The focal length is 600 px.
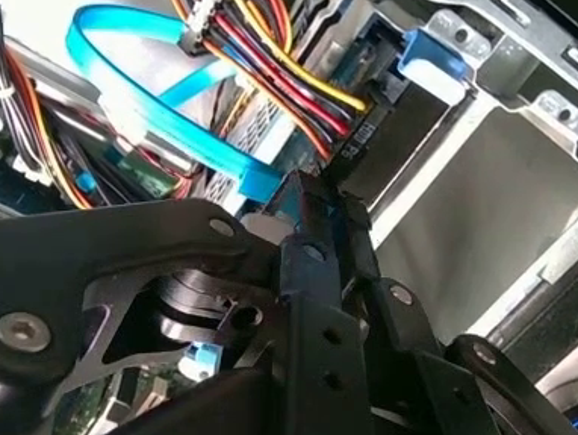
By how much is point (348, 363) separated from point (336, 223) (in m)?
0.062

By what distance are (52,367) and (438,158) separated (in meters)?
0.122

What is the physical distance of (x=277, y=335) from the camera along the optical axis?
0.297 ft

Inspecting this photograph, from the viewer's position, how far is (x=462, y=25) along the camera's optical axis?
0.143m

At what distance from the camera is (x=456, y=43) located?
0.145 metres

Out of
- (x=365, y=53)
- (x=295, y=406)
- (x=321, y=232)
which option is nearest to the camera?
(x=295, y=406)

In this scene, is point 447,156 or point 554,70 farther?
point 447,156

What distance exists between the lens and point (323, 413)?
7.4cm

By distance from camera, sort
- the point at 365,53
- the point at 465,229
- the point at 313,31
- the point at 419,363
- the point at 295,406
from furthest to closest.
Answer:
1. the point at 465,229
2. the point at 313,31
3. the point at 365,53
4. the point at 419,363
5. the point at 295,406

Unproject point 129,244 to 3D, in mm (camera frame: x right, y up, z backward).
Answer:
(-25, -4, -93)

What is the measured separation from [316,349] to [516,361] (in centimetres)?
11.0

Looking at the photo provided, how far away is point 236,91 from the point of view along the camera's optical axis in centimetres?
24.4

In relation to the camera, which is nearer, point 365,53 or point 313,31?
point 365,53

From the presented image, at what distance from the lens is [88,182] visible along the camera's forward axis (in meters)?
0.268

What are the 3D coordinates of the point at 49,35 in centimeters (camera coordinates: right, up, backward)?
(-11.6, 8.7, -29.1)

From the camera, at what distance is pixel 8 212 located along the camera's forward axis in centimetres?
28.2

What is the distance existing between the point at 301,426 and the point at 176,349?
0.135 ft

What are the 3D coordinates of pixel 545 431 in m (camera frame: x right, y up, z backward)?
(0.045, -0.037, -0.102)

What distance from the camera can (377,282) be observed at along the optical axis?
0.417 feet

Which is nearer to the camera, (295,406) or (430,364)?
(295,406)

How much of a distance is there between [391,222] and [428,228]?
10.6cm

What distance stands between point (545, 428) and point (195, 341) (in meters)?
0.063

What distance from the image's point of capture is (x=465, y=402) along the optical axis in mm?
92
